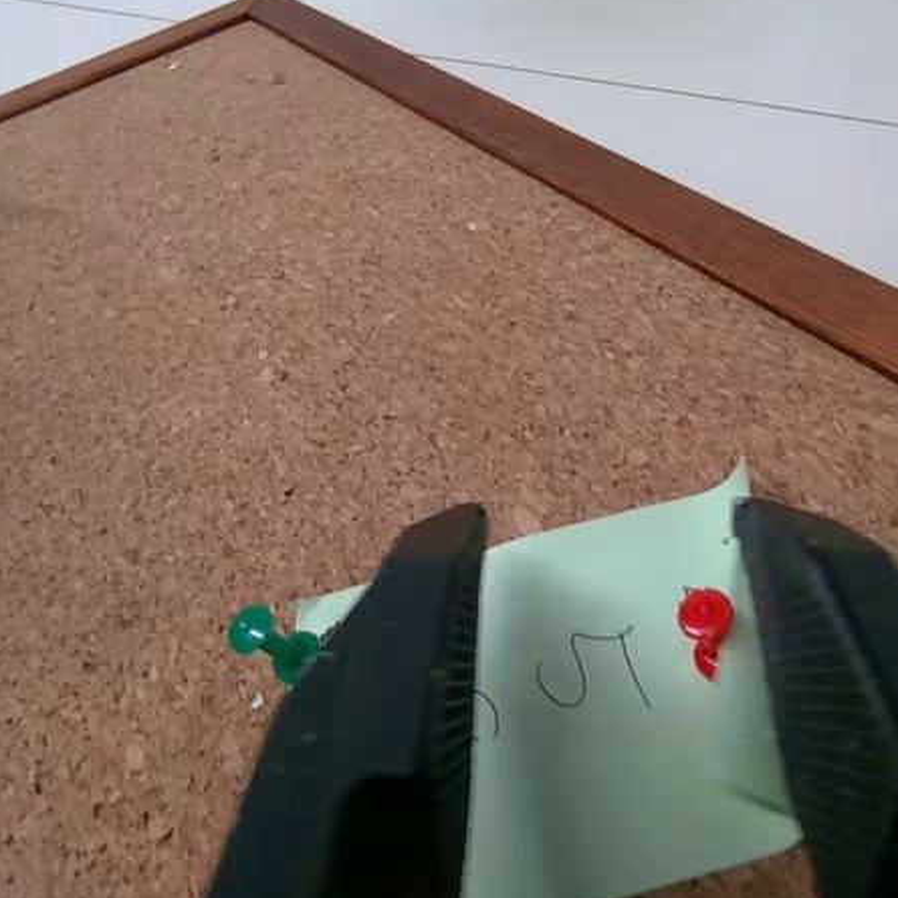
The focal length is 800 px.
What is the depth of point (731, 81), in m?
0.230
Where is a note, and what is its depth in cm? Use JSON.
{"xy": [604, 794], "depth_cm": 9.4}
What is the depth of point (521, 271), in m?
0.163
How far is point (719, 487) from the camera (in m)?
0.119
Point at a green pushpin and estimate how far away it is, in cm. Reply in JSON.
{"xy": [253, 632], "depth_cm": 9.9}
